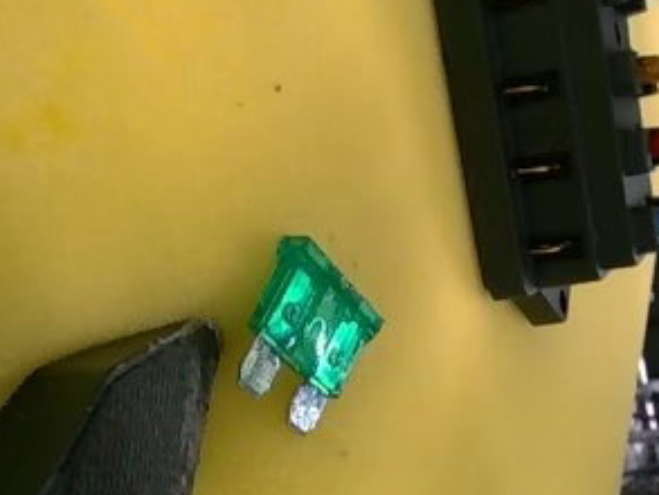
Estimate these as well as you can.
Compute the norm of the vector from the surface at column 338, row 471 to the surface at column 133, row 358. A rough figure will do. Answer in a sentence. It's about 5 cm.
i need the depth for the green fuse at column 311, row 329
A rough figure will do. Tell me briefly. 11 cm or so.
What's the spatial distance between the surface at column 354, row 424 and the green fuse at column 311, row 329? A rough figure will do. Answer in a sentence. That's roughly 2 cm.
